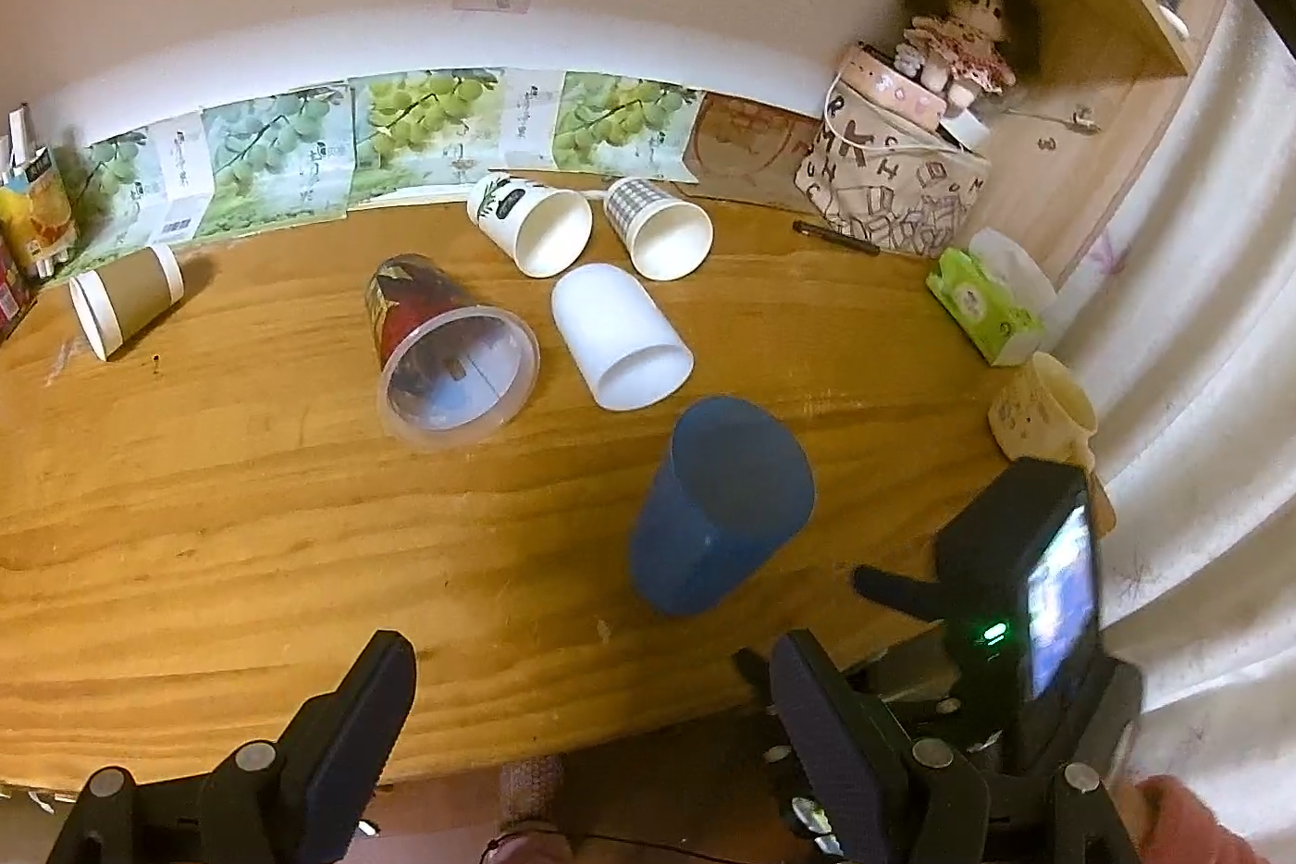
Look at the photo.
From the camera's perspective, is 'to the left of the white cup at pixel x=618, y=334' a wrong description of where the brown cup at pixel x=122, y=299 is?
No.
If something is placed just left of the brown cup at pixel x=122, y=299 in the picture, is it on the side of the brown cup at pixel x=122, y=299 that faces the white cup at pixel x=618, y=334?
No.
